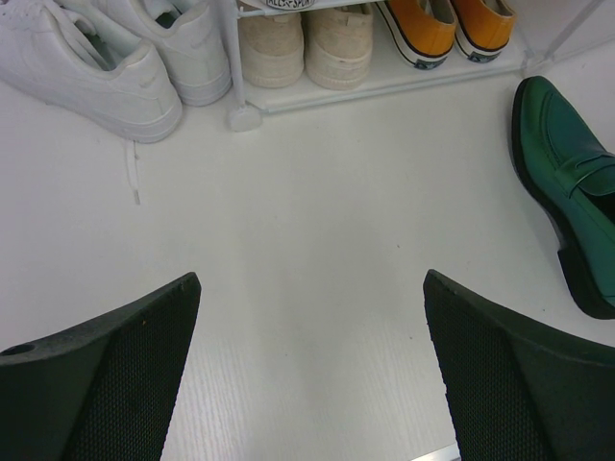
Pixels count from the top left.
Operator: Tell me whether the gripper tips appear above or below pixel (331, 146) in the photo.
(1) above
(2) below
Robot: 2
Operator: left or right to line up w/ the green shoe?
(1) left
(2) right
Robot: 2
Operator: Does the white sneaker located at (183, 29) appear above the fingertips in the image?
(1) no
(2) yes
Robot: 2
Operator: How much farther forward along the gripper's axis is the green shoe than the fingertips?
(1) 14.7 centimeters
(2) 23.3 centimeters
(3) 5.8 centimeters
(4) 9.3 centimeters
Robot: 2
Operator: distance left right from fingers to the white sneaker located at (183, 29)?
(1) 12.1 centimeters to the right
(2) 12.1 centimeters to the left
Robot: 2
